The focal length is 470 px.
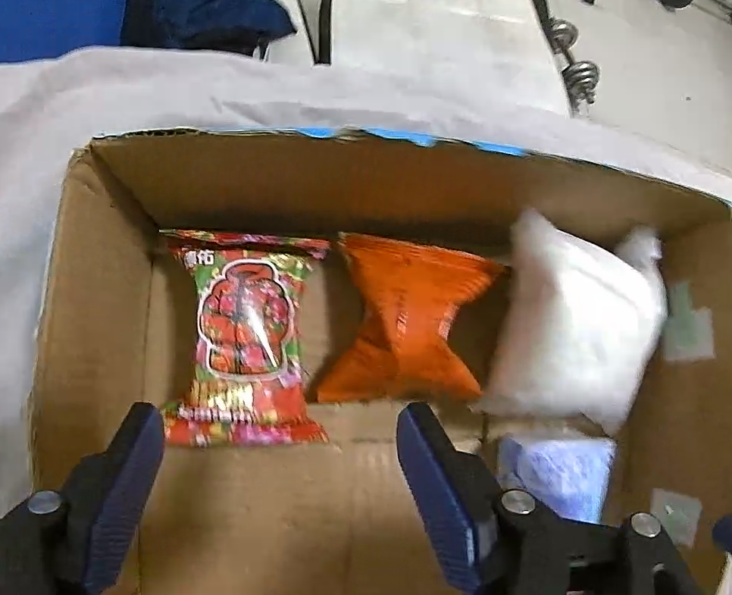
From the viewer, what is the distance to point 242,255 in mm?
229

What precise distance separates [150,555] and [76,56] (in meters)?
0.34

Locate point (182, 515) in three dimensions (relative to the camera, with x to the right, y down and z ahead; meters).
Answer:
(-0.099, 0.126, 0.229)

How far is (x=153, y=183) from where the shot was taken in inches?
7.36

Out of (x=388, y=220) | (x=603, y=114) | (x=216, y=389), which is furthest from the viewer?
(x=603, y=114)

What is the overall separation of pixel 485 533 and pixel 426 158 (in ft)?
0.47

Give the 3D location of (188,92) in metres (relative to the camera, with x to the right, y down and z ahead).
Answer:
(-0.113, -0.136, 0.269)

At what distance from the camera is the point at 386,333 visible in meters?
0.22

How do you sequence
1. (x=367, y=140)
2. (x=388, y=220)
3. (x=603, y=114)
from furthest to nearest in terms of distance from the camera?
(x=603, y=114)
(x=388, y=220)
(x=367, y=140)

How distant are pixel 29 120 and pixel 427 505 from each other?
1.048ft

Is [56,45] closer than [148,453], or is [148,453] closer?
[148,453]

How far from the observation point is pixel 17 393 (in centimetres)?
21.2

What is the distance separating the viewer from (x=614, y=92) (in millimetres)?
1320

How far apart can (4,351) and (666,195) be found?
15.07 inches

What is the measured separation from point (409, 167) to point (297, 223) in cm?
8.2

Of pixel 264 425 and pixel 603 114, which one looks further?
pixel 603 114

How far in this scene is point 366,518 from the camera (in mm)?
248

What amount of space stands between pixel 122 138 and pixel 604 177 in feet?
0.68

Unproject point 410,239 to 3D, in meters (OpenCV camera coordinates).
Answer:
(0.027, -0.034, 0.273)

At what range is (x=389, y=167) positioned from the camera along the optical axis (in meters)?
0.19

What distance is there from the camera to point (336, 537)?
243 millimetres

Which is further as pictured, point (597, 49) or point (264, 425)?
point (597, 49)

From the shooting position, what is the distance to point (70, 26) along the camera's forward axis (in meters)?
0.42
